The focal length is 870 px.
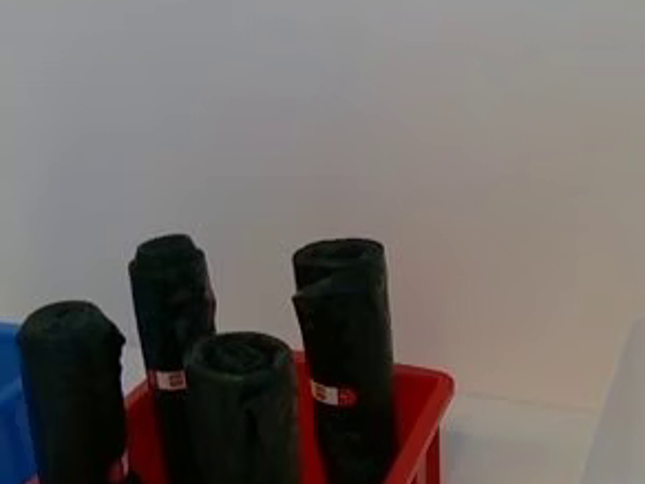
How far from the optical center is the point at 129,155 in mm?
657

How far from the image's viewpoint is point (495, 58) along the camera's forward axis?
1.714ft

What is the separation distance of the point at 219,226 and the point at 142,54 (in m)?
0.131

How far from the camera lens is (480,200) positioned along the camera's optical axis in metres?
0.559

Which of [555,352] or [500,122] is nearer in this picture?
[500,122]

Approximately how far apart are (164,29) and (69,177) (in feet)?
0.487

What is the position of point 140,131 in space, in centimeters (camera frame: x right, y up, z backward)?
(-12.8, 7.9, -64.5)

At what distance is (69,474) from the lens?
0.395 metres

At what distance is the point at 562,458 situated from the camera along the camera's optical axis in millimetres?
534

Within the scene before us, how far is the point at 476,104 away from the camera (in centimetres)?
53.7

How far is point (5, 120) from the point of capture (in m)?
0.688

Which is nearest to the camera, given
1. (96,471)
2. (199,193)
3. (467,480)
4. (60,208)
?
(96,471)

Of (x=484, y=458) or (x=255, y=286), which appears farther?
(x=255, y=286)

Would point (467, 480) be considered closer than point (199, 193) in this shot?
Yes

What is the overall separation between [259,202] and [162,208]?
81 mm

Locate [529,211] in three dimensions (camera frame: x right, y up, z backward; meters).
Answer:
(0.133, 0.020, -0.548)

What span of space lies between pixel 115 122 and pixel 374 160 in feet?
0.648

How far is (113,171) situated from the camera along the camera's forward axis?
2.189 feet

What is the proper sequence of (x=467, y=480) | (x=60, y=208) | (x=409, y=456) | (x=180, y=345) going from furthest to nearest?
(x=60, y=208) → (x=467, y=480) → (x=180, y=345) → (x=409, y=456)

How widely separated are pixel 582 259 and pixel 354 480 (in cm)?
20.5

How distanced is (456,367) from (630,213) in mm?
171

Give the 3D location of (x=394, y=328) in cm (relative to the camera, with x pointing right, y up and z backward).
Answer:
(5.2, -6.2, -62.0)

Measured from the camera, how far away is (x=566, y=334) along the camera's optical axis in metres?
0.569
